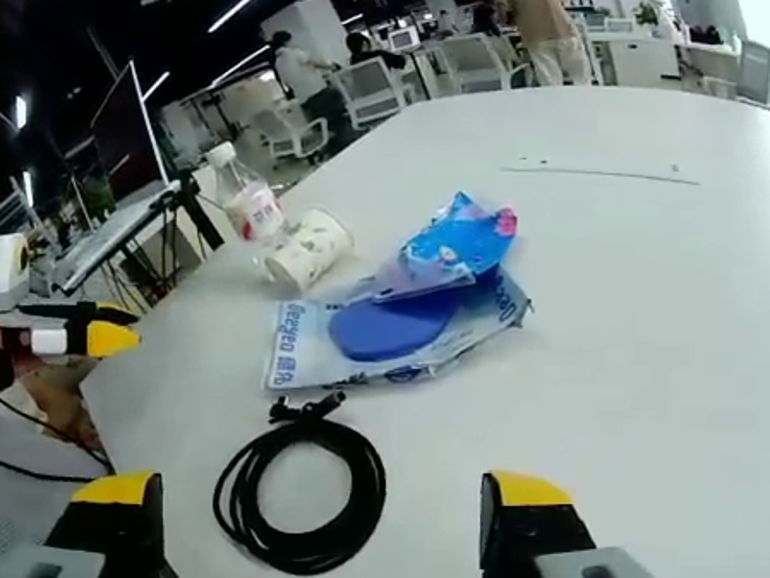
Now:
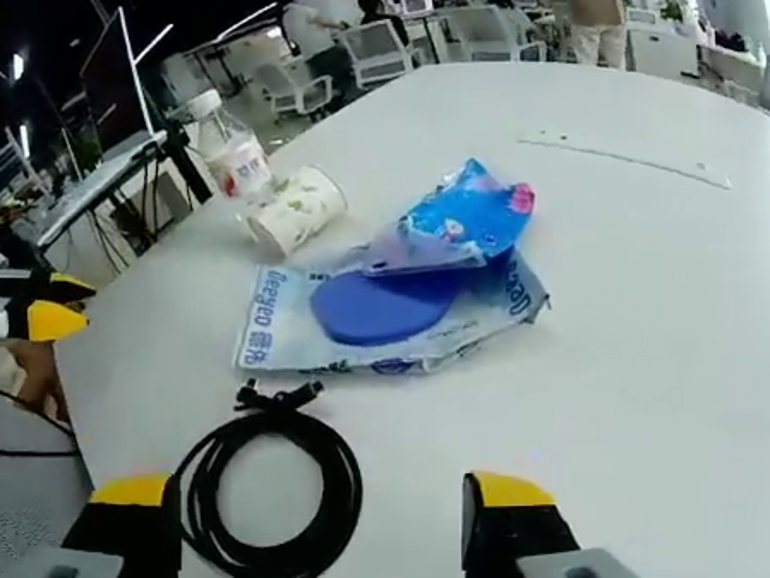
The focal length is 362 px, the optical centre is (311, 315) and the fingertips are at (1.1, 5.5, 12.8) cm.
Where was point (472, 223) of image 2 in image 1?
[463, 249]
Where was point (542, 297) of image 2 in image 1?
[525, 302]
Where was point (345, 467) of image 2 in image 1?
[370, 463]
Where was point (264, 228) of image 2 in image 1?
[282, 267]
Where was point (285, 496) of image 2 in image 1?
[317, 492]
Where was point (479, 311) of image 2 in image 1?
[473, 321]
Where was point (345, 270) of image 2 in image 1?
[357, 298]
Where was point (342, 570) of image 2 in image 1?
[369, 550]
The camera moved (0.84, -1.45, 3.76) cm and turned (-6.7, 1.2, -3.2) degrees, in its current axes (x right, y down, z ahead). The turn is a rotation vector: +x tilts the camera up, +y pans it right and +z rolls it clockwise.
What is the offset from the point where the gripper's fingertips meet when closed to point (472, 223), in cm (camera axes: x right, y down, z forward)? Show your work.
Same point in image 1: (463, 249)
Lens distortion: too large to triangulate
Depth by eye ≈ 24.3 cm
Right of the camera ≈ 11.9 cm
Down from the camera ≈ -6.8 cm
From the fingertips = (right, down, depth) − fingertips = (11.9, -6.8, 24.3) − (1.1, 5.5, 12.8) = (10.8, -12.3, 11.5) cm
Would the fingertips close on that exact spot? no
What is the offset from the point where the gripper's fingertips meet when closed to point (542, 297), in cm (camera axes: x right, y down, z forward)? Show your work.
Same point in image 1: (525, 302)
Lens distortion: too large to triangulate
Depth by eye ≈ 16.9 cm
Right of the camera ≈ 12.6 cm
Down from the camera ≈ -1.0 cm
From the fingertips = (right, down, depth) − fingertips = (12.6, -1.0, 16.9) − (1.1, 5.5, 12.8) = (11.5, -6.5, 4.1) cm
Would the fingertips close on that exact spot? no
